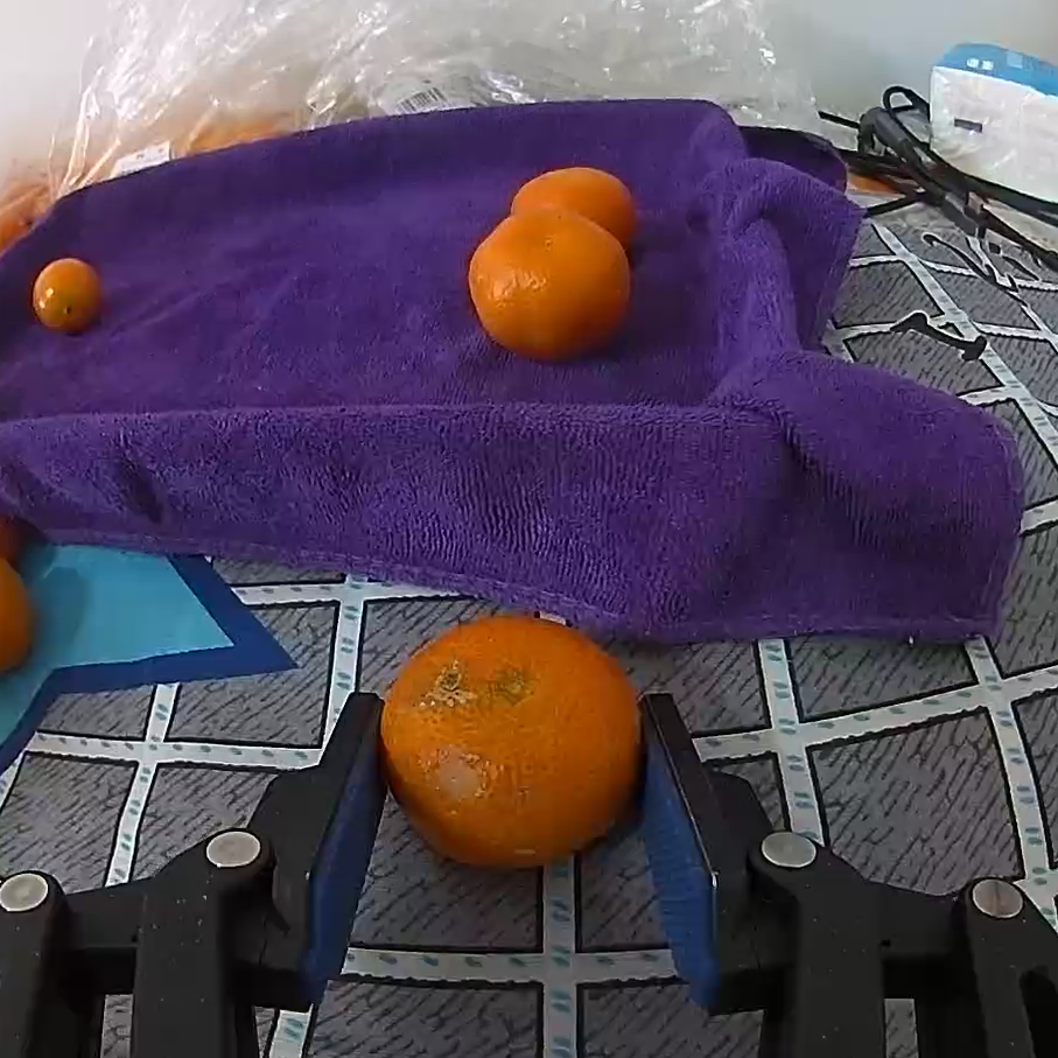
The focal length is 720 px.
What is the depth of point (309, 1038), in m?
0.09
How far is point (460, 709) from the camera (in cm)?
9.9
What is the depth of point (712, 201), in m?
0.20
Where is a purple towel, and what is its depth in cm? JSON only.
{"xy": [292, 386], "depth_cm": 20.0}
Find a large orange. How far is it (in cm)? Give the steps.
Pixel: (511, 723)
Opposite edges: (382, 741), (639, 741)
Size in pixels = 639 - 382 = 257 px
Physical size: about 3.8 cm
Depth = focal length * physical size / size in pixels = 720 * 3.8 / 257 = 10.6 cm
